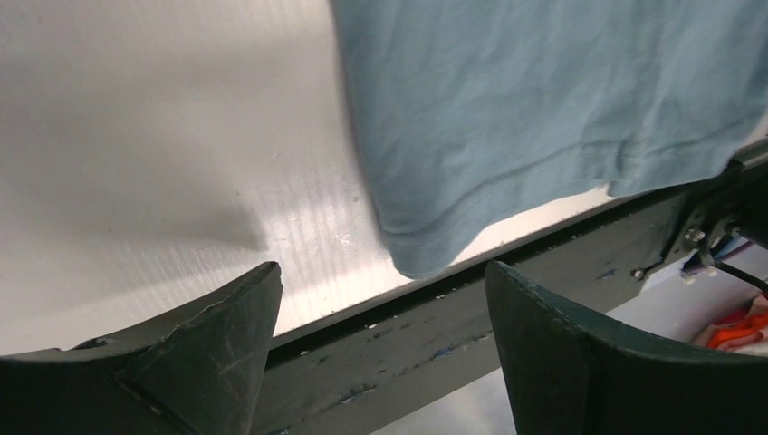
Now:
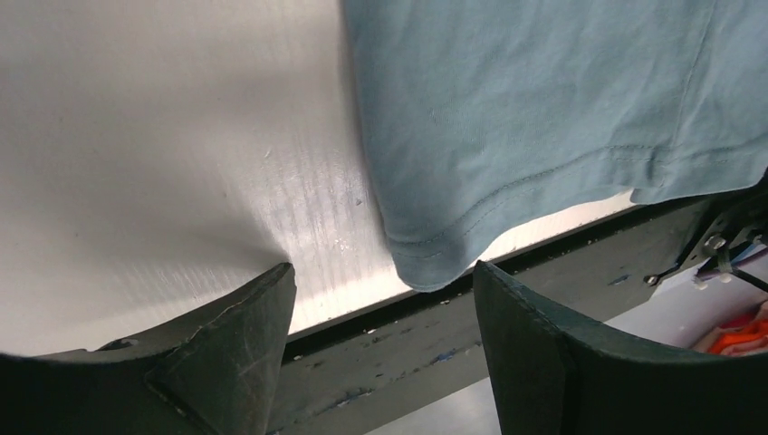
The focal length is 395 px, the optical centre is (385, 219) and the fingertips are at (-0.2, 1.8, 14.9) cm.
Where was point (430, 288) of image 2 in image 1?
[424, 276]
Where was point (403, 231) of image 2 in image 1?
[397, 223]
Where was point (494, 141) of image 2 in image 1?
[475, 140]
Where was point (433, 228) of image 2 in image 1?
[423, 220]
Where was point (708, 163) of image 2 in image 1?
[673, 156]
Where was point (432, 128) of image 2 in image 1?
[418, 129]
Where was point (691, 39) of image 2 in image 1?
[642, 45]
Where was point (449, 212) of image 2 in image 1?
[437, 205]
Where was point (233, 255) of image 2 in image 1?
[237, 247]
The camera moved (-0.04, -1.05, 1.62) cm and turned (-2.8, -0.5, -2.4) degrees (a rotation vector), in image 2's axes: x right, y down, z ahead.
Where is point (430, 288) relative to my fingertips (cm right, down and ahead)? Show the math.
Same point in image 1: (424, 276)
Lens distortion: small
With the camera's turn undone = (424, 276) rotated by (2.8, 0.5, 2.4) degrees = (425, 258)
Disparity in y = 258 - 288 = -30 px
Pixels from centre = 258 - 219 = 39 px
Depth = (focal length · move down - pixels from centre · move ahead) / disparity = (395 · (-1.05) - 39 · 1.62) / (-30) = (-414.75 - 63.18) / (-30) = -477.93 / (-30) = 15.9 cm
Right of the camera = (x - centre x) · depth / focal length = (430 - 385) · 15.9 / 395 = 1.8 cm
Down from the camera = (y - centre y) · depth / focal length = (288 - 219) · 15.9 / 395 = 2.8 cm
Offset = (right, down, depth) - fingertips = (1.8, 2.8, 15.9) - (-0.2, 1.8, 14.9) = (2.0, 1.0, 1.0) cm
Would the fingertips close on that exact spot? maybe
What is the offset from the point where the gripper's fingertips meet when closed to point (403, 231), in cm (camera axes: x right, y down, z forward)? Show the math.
Same point in image 1: (397, 223)
Lens distortion: small
With the camera's turn undone = (397, 223) rotated by (2.8, 0.5, 2.4) degrees = (401, 204)
Disparity in y = 204 - 231 = -27 px
Pixels from centre = 204 - 219 = -15 px
Depth = (focal length · move down - pixels from centre · move ahead) / disparity = (395 · (-1.05) - (-15) · 1.62) / (-27) = (-414.75 - (-24.3)) / (-27) = -390.45 / (-27) = 14.5 cm
Right of the camera = (x - centre x) · depth / focal length = (403 - 385) · 14.5 / 395 = 0.7 cm
Down from the camera = (y - centre y) · depth / focal length = (231 - 219) · 14.5 / 395 = 0.4 cm
Offset = (right, down, depth) - fingertips = (0.7, 0.4, 14.5) - (-0.2, 1.8, 14.9) = (0.9, -1.4, -0.4) cm
Would the fingertips close on that exact spot? maybe
